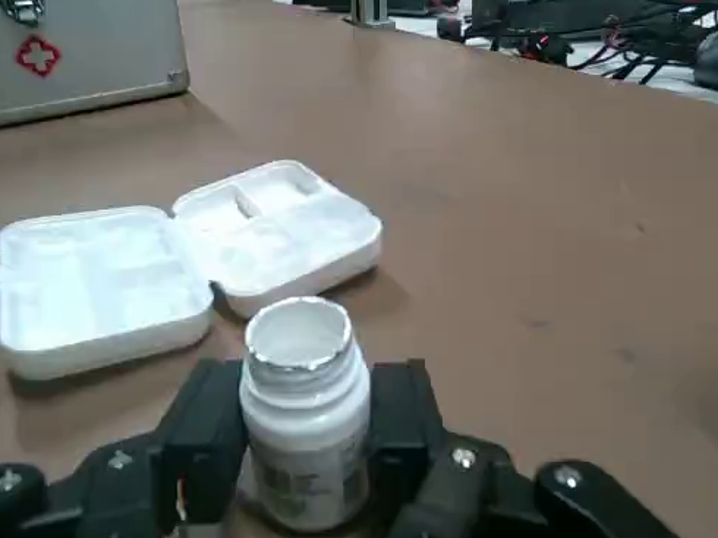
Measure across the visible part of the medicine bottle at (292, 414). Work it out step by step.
Real size ≈ 2.8 cm
Opposite edges: (242, 414), (369, 414)
Size in pixels = 369 - 242 = 127 px
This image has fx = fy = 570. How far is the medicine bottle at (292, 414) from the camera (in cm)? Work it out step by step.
Depth = focal length * real size / size in pixels = 570 * 2.8 / 127 = 12.6 cm
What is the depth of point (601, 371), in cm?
20.0
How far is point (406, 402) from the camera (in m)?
0.126
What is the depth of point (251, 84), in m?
0.568
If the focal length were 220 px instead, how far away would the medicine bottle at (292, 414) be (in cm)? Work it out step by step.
Depth = focal length * real size / size in pixels = 220 * 2.8 / 127 = 4.9 cm
